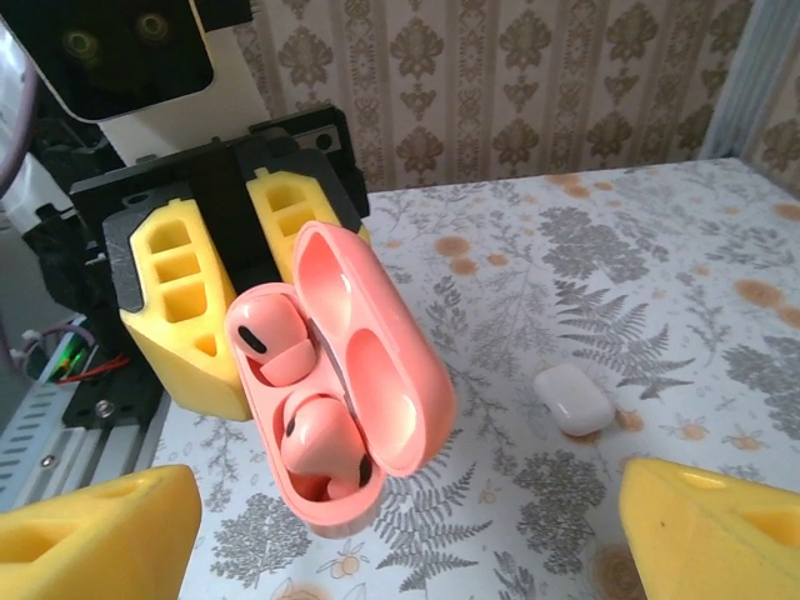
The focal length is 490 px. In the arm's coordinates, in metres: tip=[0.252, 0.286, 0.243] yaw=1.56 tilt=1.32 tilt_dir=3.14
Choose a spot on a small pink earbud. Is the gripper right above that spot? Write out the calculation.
Small pink earbud: at (323, 444)
Spot straight below the gripper: (409, 485)
Offset right in the image ≈ -0.015 m
Offset up in the image ≈ 0.003 m
Image right, in the arm's axes = (cos(yaw), sin(yaw)) = (cos(1.56), sin(1.56)) = (0.011, 1.000)
Image up, in the arm's axes = (-sin(yaw), cos(yaw)) = (-1.000, 0.011)
Move = offset right × image right + offset up × image up = -0.015 × (0.011, 1.000) + 0.003 × (-1.000, 0.011) = (-0.003, -0.015) m
New position = tip + move = (0.252, 0.286) + (-0.003, -0.015) = (0.249, 0.271) m
Distance to move = √((-0.003)² + (-0.015)²) = 0.015 m
Lined up (within 0.02 m)? 0.015 < 0.02, so yes
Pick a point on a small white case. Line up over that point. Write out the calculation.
Small white case: at (581, 409)
Spot straight below the gripper: (409, 485)
Offset right in the image ≈ 0.124 m
Offset up in the image ≈ 0.172 m
Image right, in the arm's axes = (cos(yaw), sin(yaw)) = (cos(1.56), sin(1.56)) = (0.011, 1.000)
Image up, in the arm's axes = (-sin(yaw), cos(yaw)) = (-1.000, 0.011)
Move = offset right × image right + offset up × image up = 0.124 × (0.011, 1.000) + 0.172 × (-1.000, 0.011) = (-0.171, 0.126) m
New position = tip + move = (0.252, 0.286) + (-0.171, 0.126) = (0.081, 0.412) m
Distance to move = √((-0.171)² + 0.126²) = 0.212 m
Already lined up (within 0.02 m)? 0.212 ≥ 0.02, so no
